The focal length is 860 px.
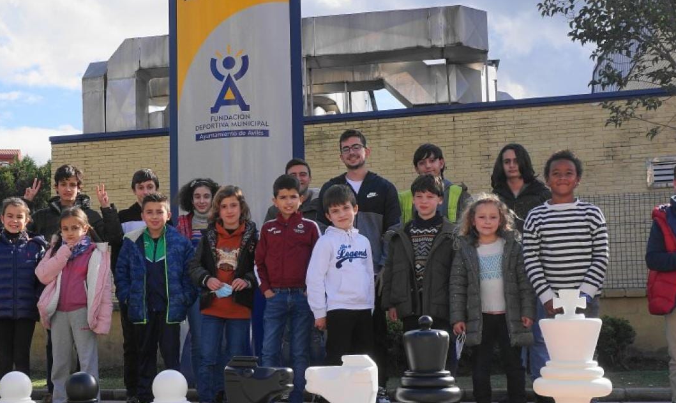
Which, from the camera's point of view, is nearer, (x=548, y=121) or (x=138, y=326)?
(x=138, y=326)

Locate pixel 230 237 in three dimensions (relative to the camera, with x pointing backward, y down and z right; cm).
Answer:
(-661, 27, -83)

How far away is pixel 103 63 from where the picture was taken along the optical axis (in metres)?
25.7

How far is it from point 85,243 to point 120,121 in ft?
62.8

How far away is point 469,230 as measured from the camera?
6.21 metres

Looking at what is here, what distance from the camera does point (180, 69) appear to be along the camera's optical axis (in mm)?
9001

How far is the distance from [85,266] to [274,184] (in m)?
1.59

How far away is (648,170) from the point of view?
17.7m

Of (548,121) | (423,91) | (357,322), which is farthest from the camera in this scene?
(423,91)

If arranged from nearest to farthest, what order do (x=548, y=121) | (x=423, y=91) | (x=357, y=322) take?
(x=357, y=322) → (x=548, y=121) → (x=423, y=91)

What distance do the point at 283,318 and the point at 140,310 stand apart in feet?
3.75

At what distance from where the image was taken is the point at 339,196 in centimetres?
606

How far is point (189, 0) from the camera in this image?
9096mm

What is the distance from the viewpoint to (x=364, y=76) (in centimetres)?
2486

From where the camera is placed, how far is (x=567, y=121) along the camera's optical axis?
1801 centimetres

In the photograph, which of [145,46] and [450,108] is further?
[145,46]

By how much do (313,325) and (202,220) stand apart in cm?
174

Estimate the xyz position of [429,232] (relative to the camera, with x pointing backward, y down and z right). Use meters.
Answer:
(-6.57, 0.24, 0.68)

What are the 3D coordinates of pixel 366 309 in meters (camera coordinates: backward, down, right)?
(-6.01, 0.75, 0.19)

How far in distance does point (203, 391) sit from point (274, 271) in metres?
1.06

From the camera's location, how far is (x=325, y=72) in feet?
82.0

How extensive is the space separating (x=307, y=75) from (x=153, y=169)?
20.8ft

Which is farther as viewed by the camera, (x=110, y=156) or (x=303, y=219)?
(x=110, y=156)
